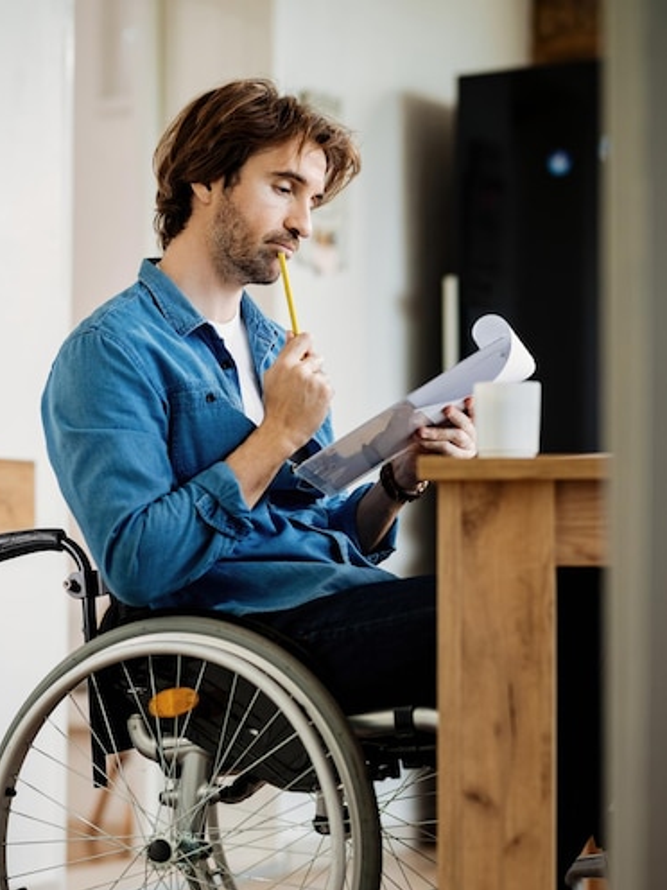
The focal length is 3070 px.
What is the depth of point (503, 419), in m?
3.961
